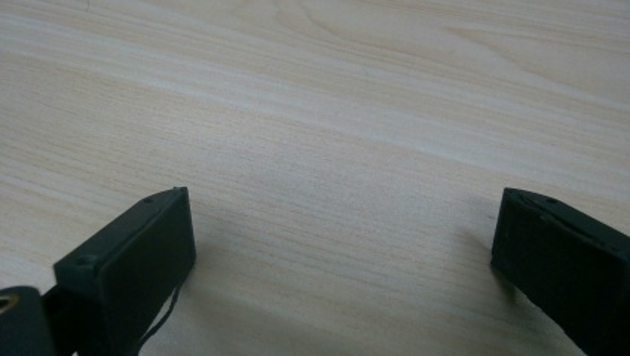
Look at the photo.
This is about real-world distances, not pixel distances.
Distance of the point at (549, 126) relative to the point at (373, 341)? Reply in plain English. -> That's roughly 0.104 m.
Find the distance between the point at (305, 260) and the camera. Reply in plain English. -> That's 0.099 m.
In this picture, how far from the camera is the point at (584, 166)? Reply in plain English. -> Roughly 0.115 m.
Estimate depth: the point at (549, 126). Reply in plain English. -> Its depth is about 0.123 m.
